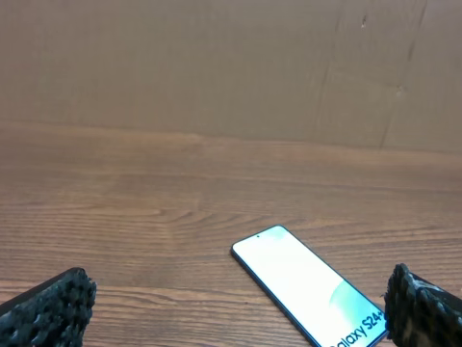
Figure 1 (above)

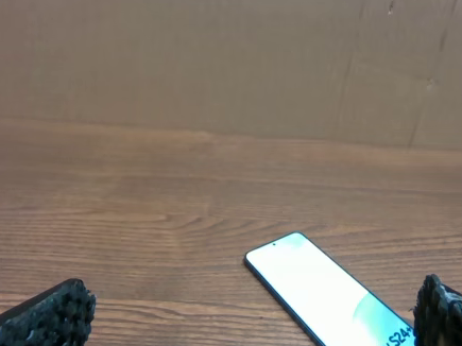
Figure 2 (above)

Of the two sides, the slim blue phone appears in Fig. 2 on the right.
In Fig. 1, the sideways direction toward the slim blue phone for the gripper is right.
